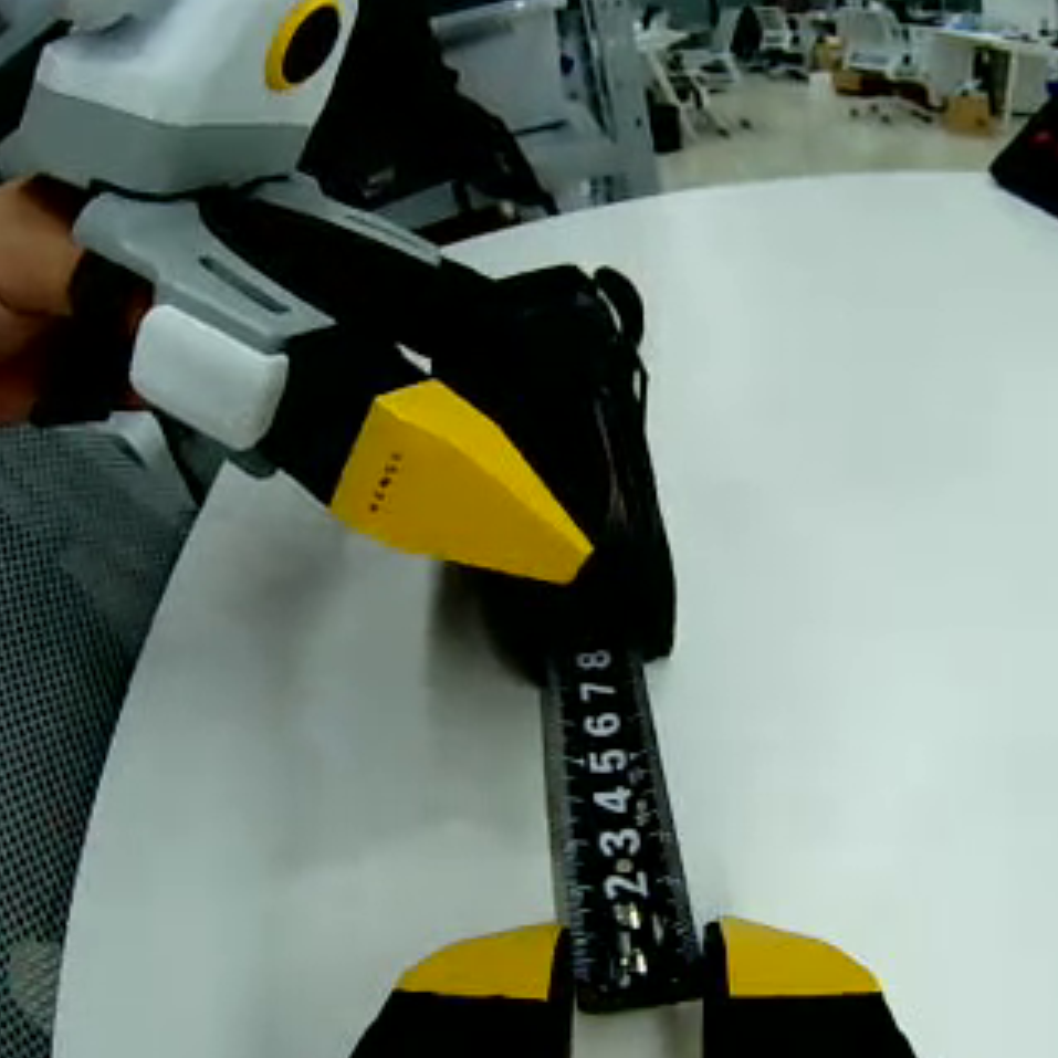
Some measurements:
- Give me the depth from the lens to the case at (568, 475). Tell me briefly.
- The depth is 6.0 in.
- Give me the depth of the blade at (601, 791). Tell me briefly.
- The depth is 5.2 in.
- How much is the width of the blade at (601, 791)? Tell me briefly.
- It's about 0.9 in across.
